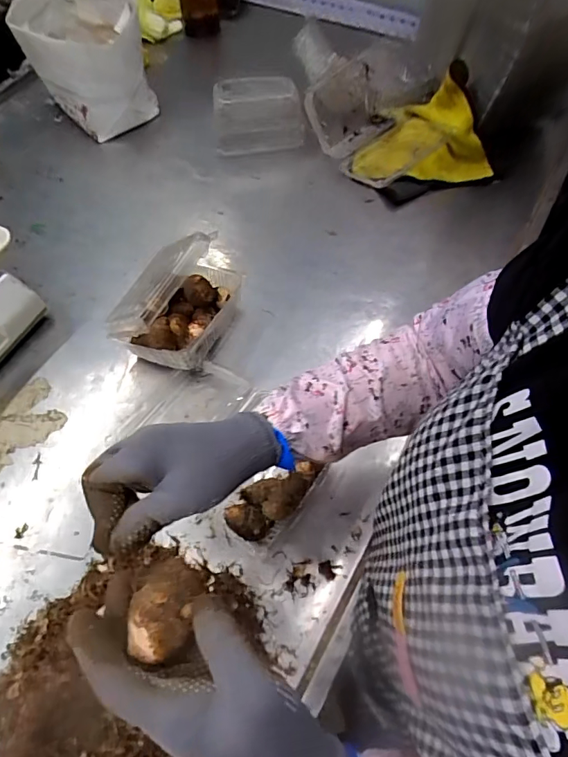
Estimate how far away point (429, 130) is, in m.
0.738
